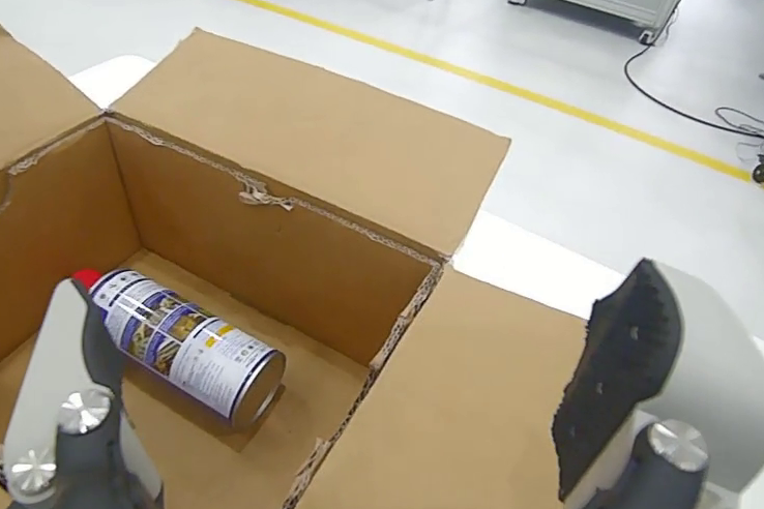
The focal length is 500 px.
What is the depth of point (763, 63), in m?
2.881
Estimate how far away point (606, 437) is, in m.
0.081
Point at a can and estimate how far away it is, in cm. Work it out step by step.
Location: (188, 351)
Edges: (159, 378), (201, 309)
Size in the image = √((201 - 159)² + (378 - 309)²) = 81 px
Physical size ≈ 5.8 cm
Distance from the camera = focal length · physical size / size in the image = 500 · 5.8 / 81 = 35.8 cm
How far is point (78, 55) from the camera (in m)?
2.163
